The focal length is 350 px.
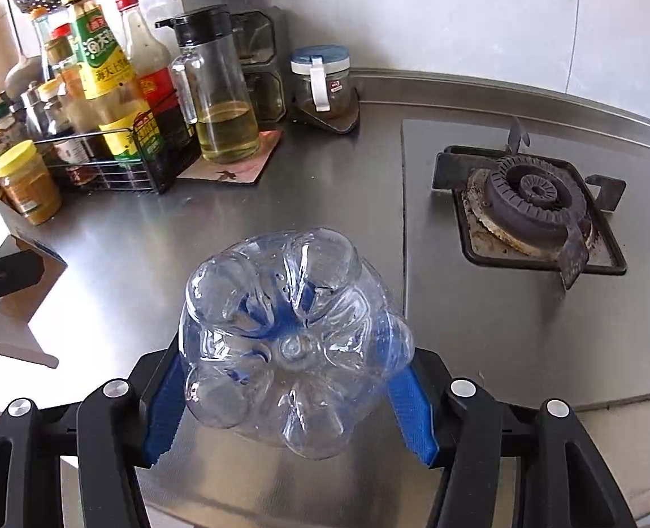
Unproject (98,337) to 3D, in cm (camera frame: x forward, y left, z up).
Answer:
(25.1, 19.3, -6.8)

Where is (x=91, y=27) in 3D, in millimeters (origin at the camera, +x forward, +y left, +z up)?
(237, 238, 245)

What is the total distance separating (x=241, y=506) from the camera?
0.559 feet

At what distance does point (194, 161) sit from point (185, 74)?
13.2 cm

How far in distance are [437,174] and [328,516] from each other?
0.30m

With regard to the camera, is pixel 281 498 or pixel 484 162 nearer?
pixel 281 498

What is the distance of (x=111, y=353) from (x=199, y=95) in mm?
285

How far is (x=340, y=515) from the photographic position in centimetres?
16.7

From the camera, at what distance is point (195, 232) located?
335 millimetres

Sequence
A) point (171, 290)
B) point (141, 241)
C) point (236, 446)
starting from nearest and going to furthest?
point (236, 446) < point (171, 290) < point (141, 241)

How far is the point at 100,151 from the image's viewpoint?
0.36 metres

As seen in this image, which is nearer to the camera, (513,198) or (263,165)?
(513,198)

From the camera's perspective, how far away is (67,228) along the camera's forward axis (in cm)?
35.5

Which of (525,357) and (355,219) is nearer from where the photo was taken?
(525,357)

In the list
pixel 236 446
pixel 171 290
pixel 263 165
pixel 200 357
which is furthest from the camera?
pixel 263 165

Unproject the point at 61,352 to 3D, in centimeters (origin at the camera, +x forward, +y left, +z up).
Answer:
(23.8, 23.1, -8.6)

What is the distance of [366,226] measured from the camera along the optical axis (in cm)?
32.8

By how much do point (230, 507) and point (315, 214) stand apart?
26.9 cm

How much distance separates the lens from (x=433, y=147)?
1.326ft

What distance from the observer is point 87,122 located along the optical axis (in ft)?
1.10

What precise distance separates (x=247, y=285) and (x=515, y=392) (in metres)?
0.20

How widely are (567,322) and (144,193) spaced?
47.6 centimetres

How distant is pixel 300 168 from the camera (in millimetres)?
400
